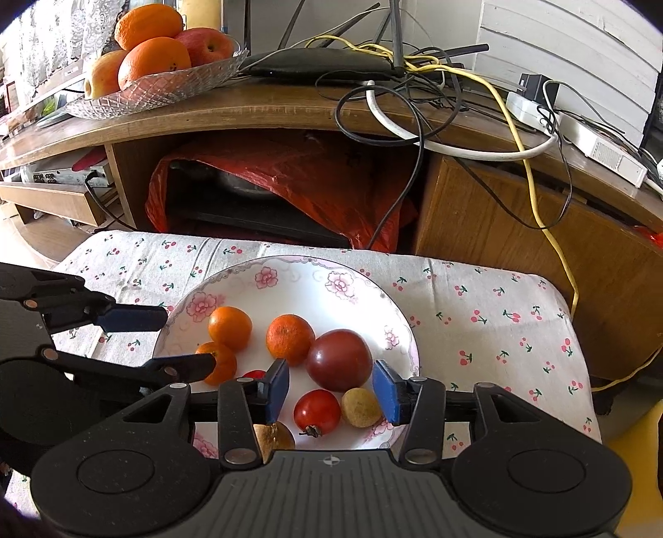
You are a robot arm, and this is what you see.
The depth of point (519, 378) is 8 inches.
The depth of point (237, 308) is 9 inches.
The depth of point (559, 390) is 8 inches.
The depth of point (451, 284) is 11 inches.
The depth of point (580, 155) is 10 inches.
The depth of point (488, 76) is 15 inches.
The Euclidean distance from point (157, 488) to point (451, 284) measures 11 inches.
